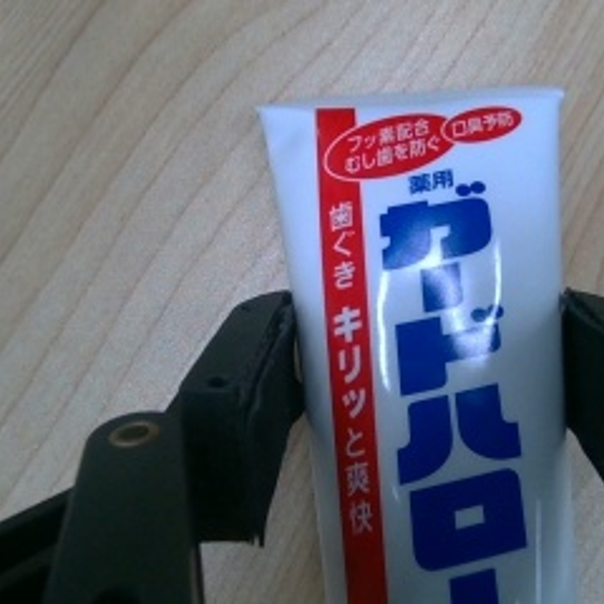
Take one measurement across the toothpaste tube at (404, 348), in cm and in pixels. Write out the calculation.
Actual span ≈ 4.0 cm
Edge pixels: (300, 352), (559, 344)
Span in pixels = √((559 − 300)² + (352 − 344)²) = 259 px
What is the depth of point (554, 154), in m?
0.11
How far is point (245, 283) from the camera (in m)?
0.12
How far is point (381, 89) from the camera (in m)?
0.12
